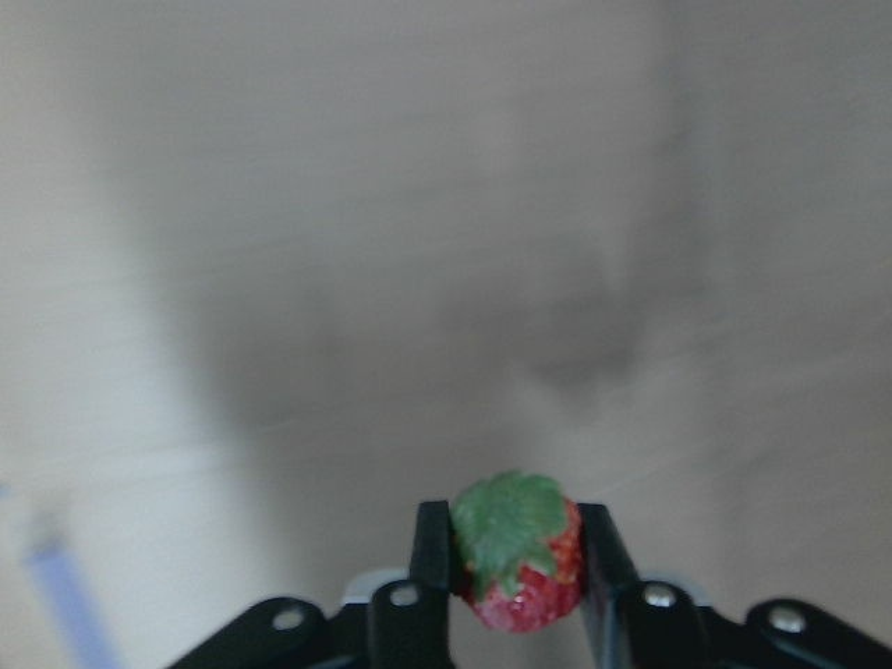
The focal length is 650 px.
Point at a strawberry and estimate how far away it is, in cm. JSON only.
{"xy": [516, 523], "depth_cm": 13.9}
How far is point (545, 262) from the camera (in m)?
0.18
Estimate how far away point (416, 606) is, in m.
0.11
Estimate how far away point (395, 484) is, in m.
0.20
